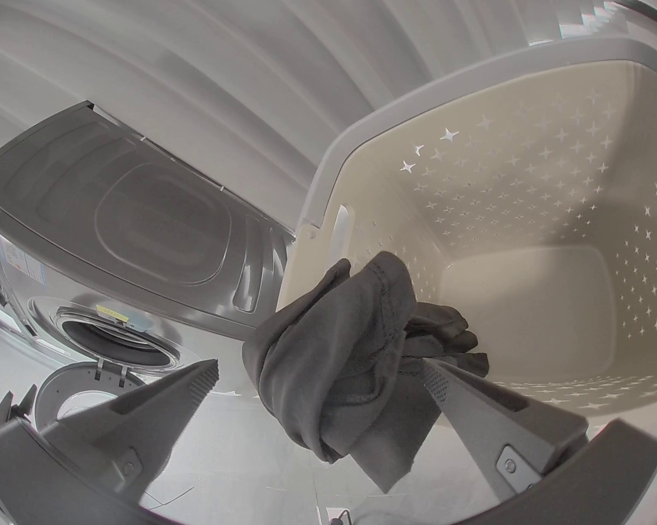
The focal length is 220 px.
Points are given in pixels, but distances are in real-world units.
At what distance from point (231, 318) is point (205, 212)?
0.252m

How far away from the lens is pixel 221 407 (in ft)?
2.478

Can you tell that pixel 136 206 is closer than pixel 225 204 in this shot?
Yes

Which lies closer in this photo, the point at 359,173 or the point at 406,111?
the point at 406,111

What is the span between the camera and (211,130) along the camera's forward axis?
46.5 centimetres

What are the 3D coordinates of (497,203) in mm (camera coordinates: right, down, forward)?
(230, -77, 244)

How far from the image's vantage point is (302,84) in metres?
0.451

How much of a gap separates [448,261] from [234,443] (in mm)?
914

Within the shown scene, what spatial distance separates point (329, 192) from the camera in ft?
0.712

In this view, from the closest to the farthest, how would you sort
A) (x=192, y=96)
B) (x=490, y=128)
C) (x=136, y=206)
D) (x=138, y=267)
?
(x=490, y=128) < (x=138, y=267) < (x=136, y=206) < (x=192, y=96)

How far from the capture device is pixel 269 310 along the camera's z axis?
44.2cm

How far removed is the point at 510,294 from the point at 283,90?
673mm

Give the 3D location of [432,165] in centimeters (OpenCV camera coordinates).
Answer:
(12.1, -11.1, 22.3)

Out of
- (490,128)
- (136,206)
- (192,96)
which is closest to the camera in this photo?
(490,128)

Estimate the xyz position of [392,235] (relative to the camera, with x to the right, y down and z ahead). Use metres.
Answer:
(0.088, -0.036, 0.289)

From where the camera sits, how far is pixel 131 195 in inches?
11.77

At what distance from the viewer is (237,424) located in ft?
2.135

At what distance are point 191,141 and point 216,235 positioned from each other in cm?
27.5

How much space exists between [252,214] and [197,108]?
1.081 ft

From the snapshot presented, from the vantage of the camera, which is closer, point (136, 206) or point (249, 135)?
point (136, 206)

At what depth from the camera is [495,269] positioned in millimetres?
353

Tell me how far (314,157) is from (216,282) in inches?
15.96

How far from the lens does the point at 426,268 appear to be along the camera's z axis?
36.8 cm
